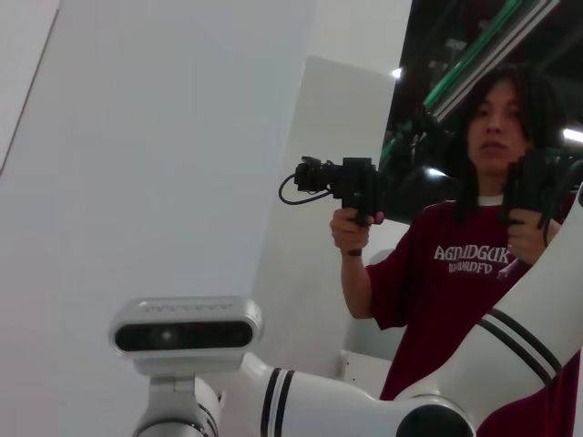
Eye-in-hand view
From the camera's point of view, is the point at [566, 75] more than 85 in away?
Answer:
Yes
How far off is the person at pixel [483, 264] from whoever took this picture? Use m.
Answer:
Its depth is about 1.024 m.
